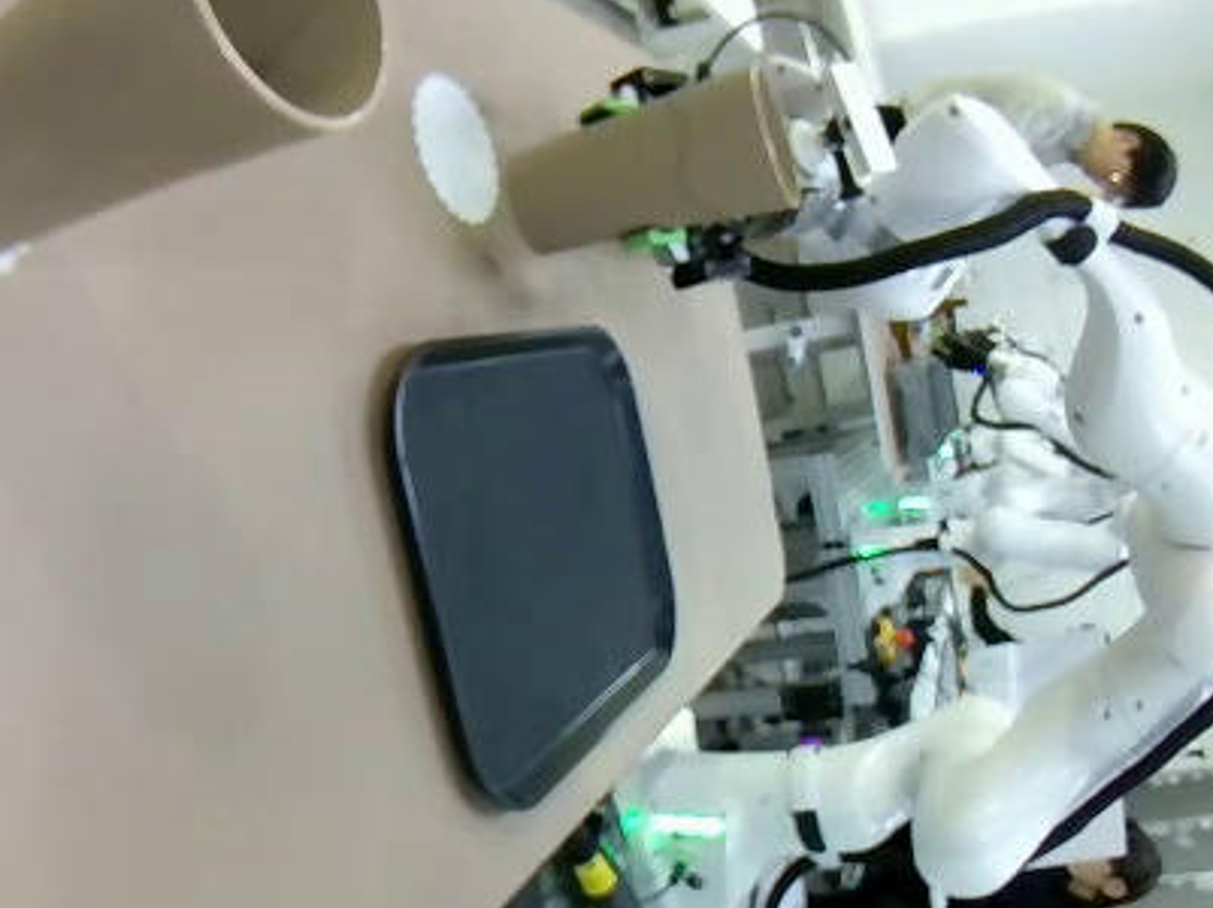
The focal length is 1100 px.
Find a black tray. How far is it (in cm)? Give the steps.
Pixel: (524, 485)
Endpoints: (491, 338), (582, 755)
Span in pixels = √((582 - 491)² + (755 - 338)²) = 427 px
Actual span ≈ 26.2 cm
Depth = focal length · actual span / span in pixels = 1100 · 26.2 / 427 = 67.5 cm
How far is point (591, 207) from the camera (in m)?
0.616
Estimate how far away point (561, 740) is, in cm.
67.9
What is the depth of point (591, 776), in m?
0.722
